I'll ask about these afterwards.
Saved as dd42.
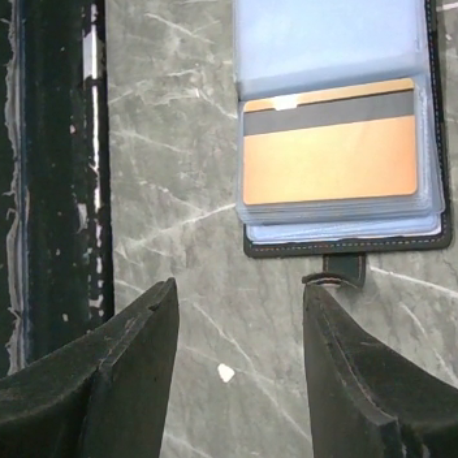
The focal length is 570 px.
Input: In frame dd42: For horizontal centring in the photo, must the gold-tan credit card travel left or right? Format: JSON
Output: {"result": "left"}
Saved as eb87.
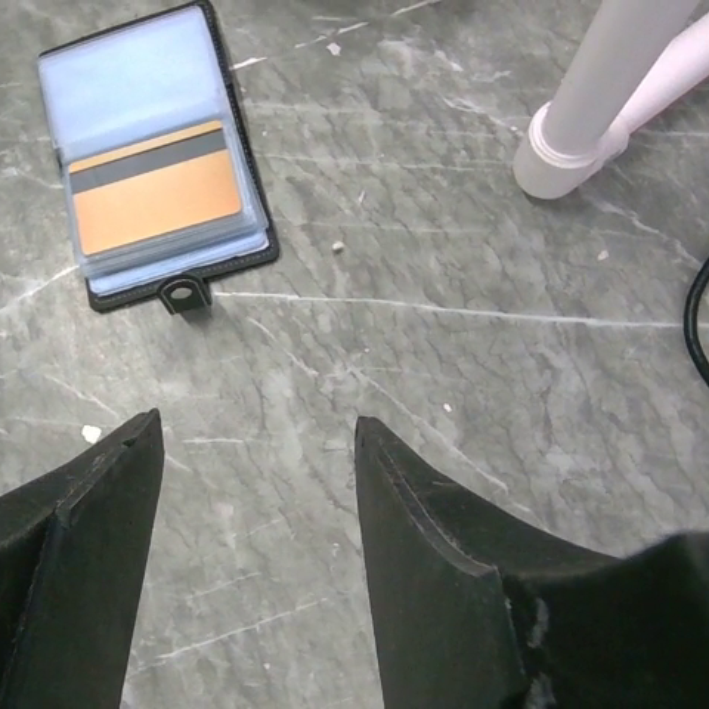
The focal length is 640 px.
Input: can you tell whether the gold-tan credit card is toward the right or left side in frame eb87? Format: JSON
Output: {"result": "left"}
